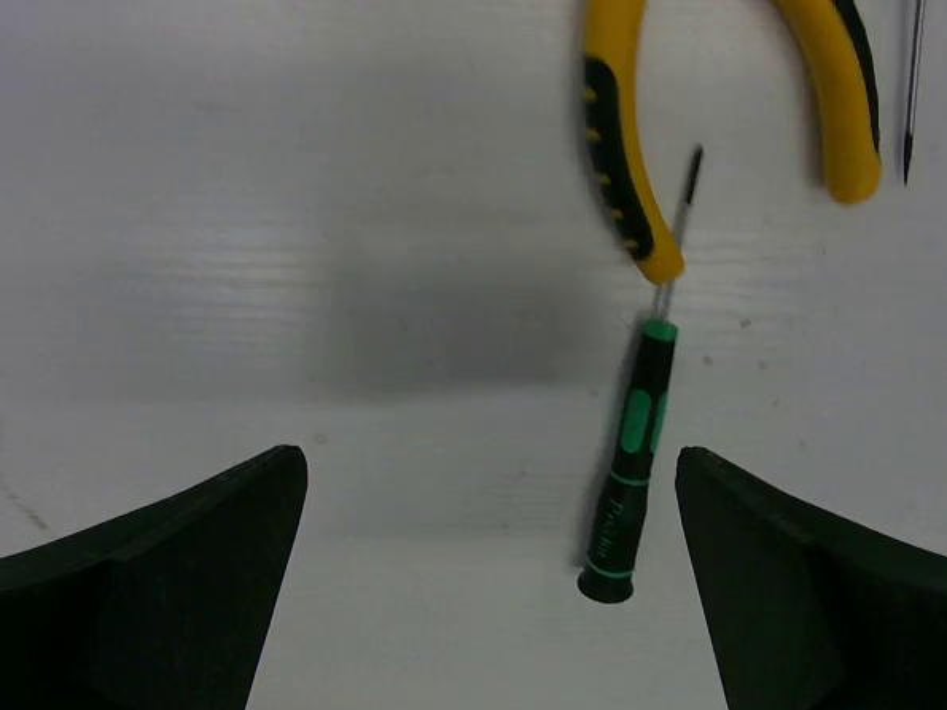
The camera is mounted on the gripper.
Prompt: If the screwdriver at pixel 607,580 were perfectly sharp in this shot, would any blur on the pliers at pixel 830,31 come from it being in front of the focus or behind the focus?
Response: in front of the focus

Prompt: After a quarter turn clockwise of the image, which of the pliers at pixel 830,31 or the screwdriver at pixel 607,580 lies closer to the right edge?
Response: the pliers

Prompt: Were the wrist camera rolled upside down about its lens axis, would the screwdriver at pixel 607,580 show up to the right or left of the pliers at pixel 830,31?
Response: right

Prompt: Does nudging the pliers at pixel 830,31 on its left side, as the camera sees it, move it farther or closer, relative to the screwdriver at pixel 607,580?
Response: farther

